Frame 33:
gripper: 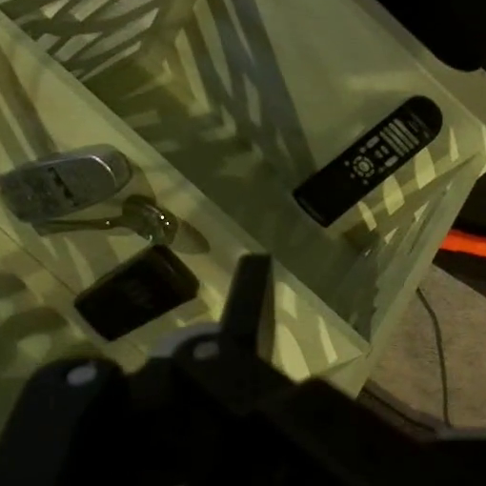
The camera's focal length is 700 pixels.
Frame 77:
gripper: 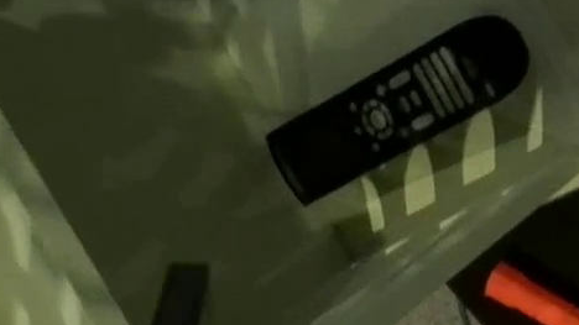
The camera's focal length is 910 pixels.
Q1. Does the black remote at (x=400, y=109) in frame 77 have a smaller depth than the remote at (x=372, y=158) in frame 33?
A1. yes

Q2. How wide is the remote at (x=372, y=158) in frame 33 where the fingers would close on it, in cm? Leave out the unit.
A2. 5.4

